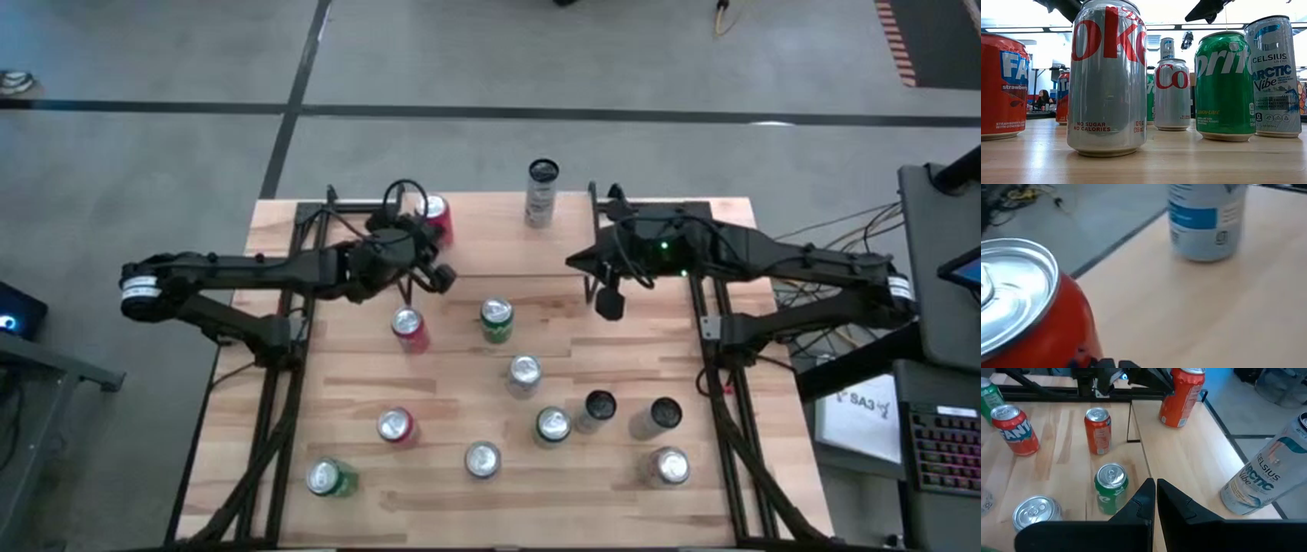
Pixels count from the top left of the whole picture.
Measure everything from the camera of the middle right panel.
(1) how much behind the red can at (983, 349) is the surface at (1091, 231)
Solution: 7.2 ft.
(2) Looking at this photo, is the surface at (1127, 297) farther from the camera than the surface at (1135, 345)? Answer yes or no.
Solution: Yes.
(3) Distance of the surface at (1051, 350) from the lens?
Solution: 0.3 ft.
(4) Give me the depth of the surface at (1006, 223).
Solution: 8.2 ft.
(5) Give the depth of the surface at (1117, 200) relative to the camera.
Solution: 8.4 ft.
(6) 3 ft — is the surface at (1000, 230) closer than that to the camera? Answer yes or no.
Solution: No.
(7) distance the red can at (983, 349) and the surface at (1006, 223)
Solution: 8.6 ft.
